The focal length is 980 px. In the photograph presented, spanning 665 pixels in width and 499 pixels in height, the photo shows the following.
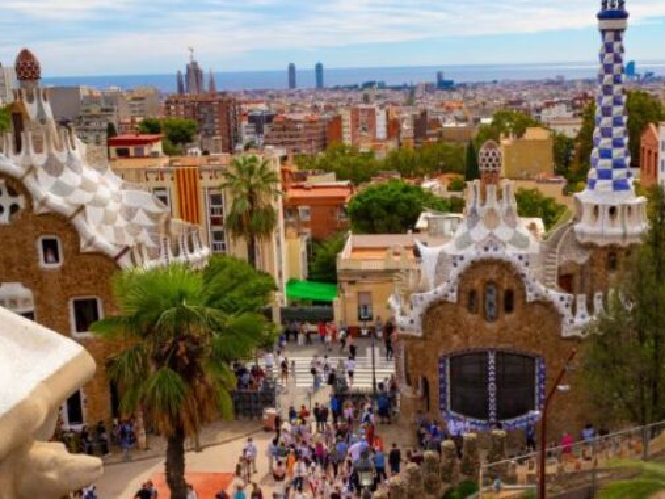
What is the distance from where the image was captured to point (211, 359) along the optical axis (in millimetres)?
16879

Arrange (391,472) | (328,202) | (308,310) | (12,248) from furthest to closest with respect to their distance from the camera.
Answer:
(328,202) > (308,310) > (12,248) > (391,472)

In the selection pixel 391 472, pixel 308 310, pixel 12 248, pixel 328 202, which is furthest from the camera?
pixel 328 202

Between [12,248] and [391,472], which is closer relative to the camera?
[391,472]

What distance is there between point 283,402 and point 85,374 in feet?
63.7

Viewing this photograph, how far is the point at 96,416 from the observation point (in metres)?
25.4

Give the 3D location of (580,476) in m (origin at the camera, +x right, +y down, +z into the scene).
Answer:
(4.38, 4.00, 16.98)

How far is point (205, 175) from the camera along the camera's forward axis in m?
41.8

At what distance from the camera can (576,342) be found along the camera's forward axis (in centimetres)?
2286

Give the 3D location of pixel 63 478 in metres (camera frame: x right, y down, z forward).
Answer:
(-1.99, 1.70, 7.44)

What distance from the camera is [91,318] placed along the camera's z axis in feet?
84.1

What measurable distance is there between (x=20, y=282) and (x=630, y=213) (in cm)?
1526

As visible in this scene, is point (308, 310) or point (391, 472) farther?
point (308, 310)

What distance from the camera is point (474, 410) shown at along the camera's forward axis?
77.9 ft

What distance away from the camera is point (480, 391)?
2368 centimetres

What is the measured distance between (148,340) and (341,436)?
7.59m

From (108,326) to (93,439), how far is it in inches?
336

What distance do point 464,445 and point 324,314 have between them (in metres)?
19.0

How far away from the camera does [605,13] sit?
73.2ft

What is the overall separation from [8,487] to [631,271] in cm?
1426

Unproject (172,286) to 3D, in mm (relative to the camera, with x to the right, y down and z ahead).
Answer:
(-2660, 625, 16566)

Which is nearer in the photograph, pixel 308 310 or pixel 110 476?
pixel 110 476

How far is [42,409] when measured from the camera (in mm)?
7188
